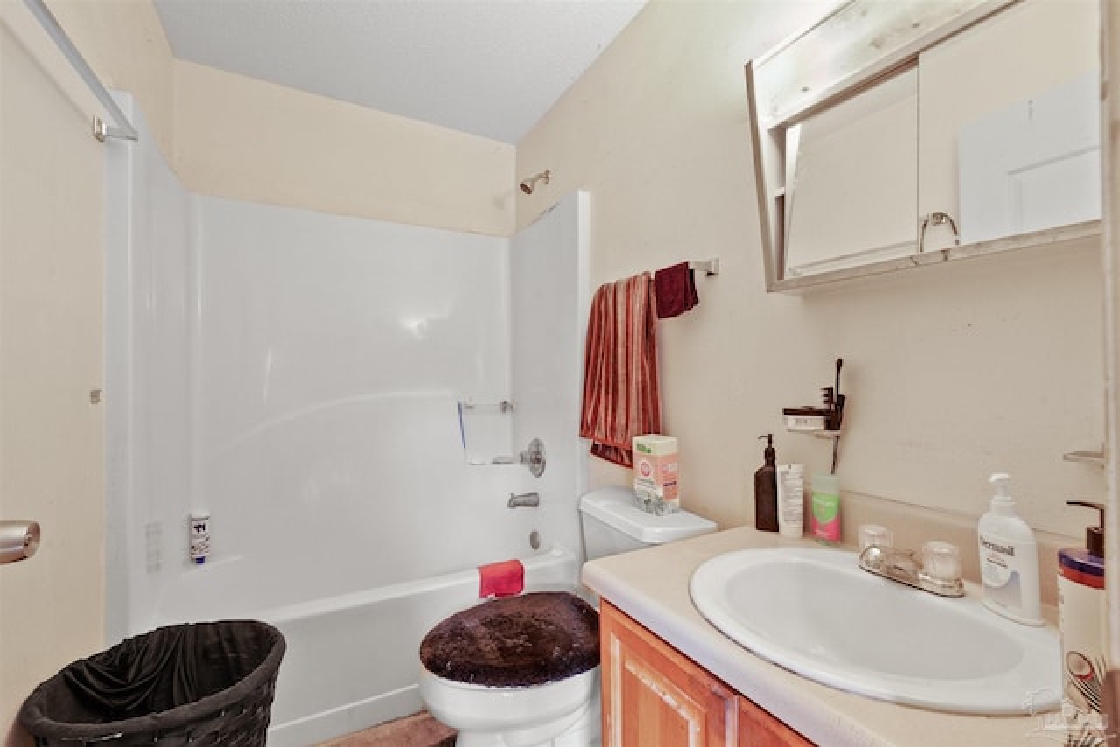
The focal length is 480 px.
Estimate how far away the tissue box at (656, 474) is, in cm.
130.4
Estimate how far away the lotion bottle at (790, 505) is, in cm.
104.0
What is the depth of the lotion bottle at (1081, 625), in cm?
51.8
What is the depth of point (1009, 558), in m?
0.69
